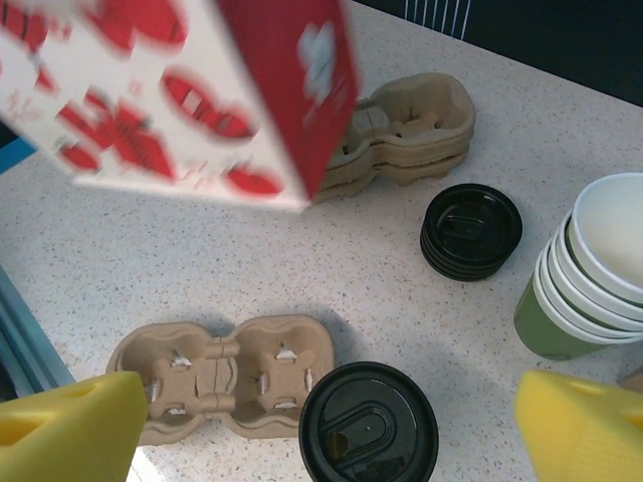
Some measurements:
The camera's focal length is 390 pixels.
What's the distance to the cardboard tray near (226, 387) from the camera position? Measure in cm. Tell me briefly.
=> Roughly 34.2 cm from the viewpoint.
What's the distance to pixel (306, 140) from the camera position? Measure in cm. Tell me briefly.
=> Roughly 22.0 cm.
How far away does pixel (195, 178) sit from the point where this was shot? Measure in cm. Answer in a sentence.
=> Pixel (195, 178) sits about 24.6 cm away.
Pixel (32, 29): less than 40 cm from camera? True or false?
=> True.
